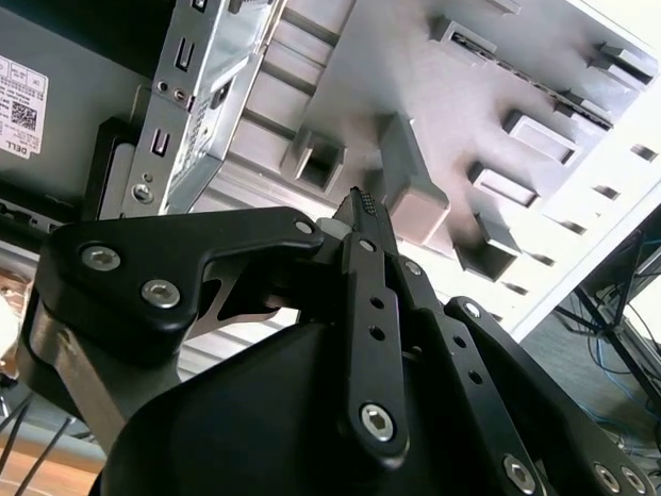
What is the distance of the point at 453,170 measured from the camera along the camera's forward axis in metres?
0.346

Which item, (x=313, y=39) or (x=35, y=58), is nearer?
(x=35, y=58)

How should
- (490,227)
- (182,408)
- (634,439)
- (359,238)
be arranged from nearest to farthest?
(182,408) < (359,238) < (490,227) < (634,439)

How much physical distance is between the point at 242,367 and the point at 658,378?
1438 millimetres

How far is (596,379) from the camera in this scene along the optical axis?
1639mm

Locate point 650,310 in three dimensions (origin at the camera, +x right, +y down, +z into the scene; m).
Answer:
(0.972, 0.189, 1.263)

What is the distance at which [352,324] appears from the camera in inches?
3.37

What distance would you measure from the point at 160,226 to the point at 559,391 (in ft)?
0.325

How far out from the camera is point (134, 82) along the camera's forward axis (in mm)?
172

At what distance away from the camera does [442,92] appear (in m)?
0.313

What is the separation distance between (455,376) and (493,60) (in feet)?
0.869

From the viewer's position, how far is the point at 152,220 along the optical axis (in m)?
0.092

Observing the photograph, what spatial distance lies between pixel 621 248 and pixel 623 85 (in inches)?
42.39

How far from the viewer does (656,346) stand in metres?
1.085

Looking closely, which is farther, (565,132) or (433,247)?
(433,247)

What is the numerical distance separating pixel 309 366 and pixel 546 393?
0.057m

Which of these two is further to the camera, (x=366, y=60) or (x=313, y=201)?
(x=313, y=201)

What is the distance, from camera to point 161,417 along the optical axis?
0.060m

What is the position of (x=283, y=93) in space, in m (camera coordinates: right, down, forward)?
(-0.036, -0.120, 0.325)

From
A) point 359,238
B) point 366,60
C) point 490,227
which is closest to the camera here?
point 359,238

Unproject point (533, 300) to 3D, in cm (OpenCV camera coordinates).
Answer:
(20.6, 5.3, 42.6)

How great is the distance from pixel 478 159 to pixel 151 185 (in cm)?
25.6

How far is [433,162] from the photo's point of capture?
1.125ft
